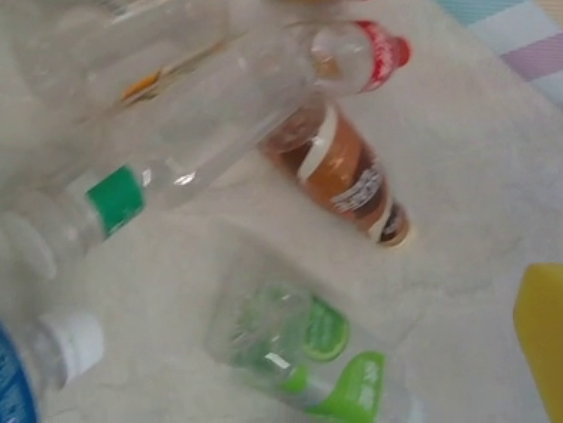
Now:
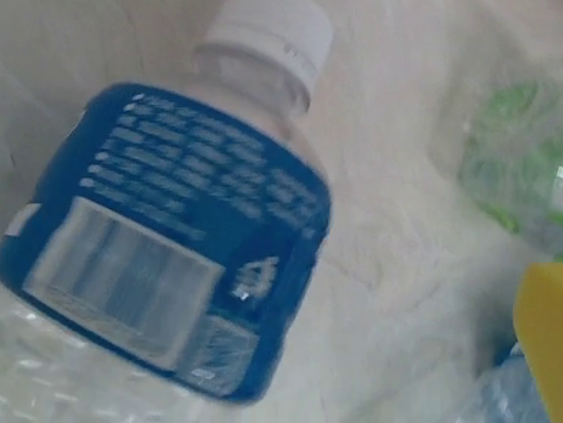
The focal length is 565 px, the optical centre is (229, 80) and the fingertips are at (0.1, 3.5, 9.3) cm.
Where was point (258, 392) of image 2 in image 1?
out of view
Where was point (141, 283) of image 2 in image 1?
out of view
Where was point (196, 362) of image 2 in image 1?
out of view
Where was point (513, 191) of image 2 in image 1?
[251, 370]
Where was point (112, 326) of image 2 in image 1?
out of view
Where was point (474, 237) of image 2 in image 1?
[250, 403]
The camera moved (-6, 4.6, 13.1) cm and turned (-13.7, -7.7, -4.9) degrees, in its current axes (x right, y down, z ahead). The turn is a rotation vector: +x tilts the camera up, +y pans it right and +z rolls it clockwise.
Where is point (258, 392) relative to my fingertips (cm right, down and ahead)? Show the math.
Match in image 1: out of view, so can't triangulate
Depth by eye ≈ 10.1 cm
Right of the camera = (x − centre x) × depth / focal length = (258 − 229) × 10.1 / 565 = 0.5 cm
Down from the camera = (y − centre y) × depth / focal length = (392 − 80) × 10.1 / 565 = 5.6 cm
From the fingertips = (right, down, depth) − fingertips = (0.5, 5.6, 10.1) − (0.1, 3.5, 9.3) = (0.4, 2.1, 0.8) cm
Between the fingers? no
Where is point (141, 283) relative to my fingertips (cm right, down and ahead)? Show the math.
Match in image 1: out of view, so can't triangulate
Depth by eye ≈ 9.1 cm
Right of the camera = (x − centre x) × depth / focal length = (141 − 229) × 9.1 / 565 = -1.4 cm
Down from the camera = (y − centre y) × depth / focal length = (283 − 80) × 9.1 / 565 = 3.3 cm
From the fingertips = (right, down, depth) − fingertips = (-1.4, 3.3, 9.1) − (0.1, 3.5, 9.3) = (-1.5, -0.2, -0.2) cm
Between the fingers? yes
